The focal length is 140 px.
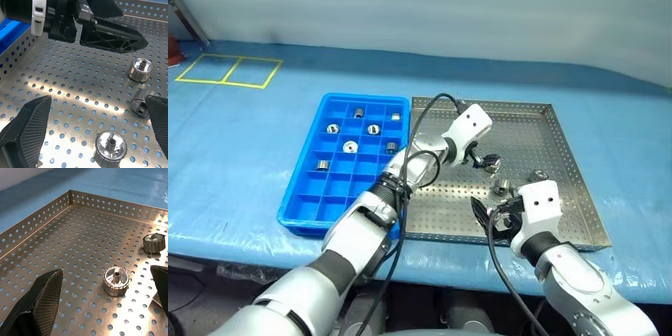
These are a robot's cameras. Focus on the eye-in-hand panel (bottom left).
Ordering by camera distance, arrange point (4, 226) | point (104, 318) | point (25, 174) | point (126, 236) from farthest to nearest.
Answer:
point (25, 174), point (4, 226), point (126, 236), point (104, 318)

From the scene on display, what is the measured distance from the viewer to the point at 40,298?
0.068 m

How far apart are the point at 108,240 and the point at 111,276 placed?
0.091 meters

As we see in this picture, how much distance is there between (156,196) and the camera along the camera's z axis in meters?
0.392

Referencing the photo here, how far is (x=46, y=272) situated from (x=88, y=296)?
0.259ft

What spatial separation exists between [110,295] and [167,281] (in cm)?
11.9

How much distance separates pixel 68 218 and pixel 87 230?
0.065 metres

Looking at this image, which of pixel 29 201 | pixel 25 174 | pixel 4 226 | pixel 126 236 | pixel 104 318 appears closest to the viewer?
pixel 104 318

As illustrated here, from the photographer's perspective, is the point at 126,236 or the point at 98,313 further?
the point at 126,236

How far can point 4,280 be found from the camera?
0.218 meters

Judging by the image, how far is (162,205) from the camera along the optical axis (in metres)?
0.360

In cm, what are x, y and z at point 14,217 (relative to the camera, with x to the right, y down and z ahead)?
(-16.5, -8.1, 33.7)

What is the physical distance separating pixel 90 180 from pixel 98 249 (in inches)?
13.17

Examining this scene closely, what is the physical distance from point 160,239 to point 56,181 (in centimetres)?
40.0

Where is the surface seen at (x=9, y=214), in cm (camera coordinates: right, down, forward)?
(-17.9, -9.0, 34.6)

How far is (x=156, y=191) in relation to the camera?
0.417m

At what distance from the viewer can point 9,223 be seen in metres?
0.322

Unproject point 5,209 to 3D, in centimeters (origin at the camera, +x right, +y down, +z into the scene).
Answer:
(-19.9, -10.8, 36.5)

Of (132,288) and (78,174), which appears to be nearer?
(132,288)

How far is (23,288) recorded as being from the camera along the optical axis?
0.673ft

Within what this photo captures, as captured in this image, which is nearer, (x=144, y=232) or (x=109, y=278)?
(x=109, y=278)

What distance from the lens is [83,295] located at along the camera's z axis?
19.1 cm

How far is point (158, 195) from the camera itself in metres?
0.395
